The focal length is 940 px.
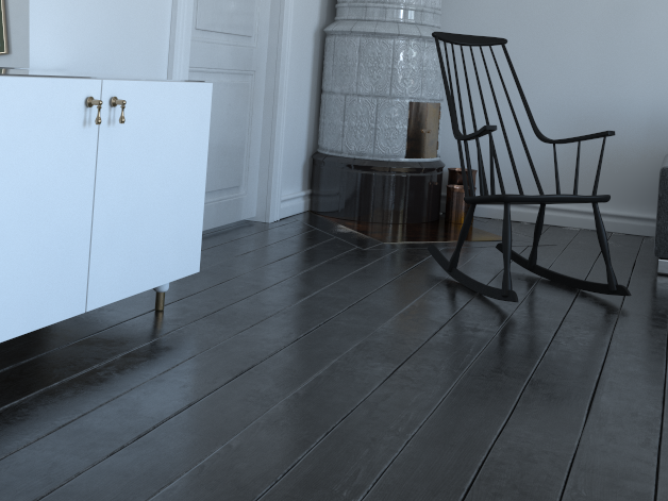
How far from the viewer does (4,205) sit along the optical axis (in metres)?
2.19

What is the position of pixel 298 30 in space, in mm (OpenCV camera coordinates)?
(-196, -1174, 4945)

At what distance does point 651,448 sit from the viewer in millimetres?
2184

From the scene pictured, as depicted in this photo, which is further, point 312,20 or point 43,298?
point 312,20

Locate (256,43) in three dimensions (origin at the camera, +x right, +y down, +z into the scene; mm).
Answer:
(-391, -1033, 4632)

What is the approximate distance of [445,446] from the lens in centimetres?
213

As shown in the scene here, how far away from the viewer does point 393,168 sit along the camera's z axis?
5033 millimetres

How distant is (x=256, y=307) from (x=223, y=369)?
0.65 meters

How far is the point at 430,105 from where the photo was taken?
5.11 meters

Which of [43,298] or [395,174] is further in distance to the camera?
[395,174]

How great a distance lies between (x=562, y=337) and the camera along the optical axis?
3054 millimetres

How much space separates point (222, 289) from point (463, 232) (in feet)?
3.24

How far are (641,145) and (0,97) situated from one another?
3947mm

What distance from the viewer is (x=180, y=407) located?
2.27m

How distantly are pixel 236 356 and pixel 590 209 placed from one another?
3.22 meters

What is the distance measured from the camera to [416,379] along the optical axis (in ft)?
8.43

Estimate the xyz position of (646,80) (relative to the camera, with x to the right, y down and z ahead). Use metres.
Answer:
(1.76, -0.94, 5.11)

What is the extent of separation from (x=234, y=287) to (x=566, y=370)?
1268mm

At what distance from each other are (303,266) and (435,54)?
5.79 feet

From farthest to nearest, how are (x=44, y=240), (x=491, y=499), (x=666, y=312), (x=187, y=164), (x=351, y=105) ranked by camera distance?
(x=351, y=105) → (x=666, y=312) → (x=187, y=164) → (x=44, y=240) → (x=491, y=499)

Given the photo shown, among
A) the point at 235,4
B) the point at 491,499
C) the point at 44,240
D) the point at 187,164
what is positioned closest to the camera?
the point at 491,499

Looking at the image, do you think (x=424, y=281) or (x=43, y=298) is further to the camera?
(x=424, y=281)

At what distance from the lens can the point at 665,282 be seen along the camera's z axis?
401 centimetres
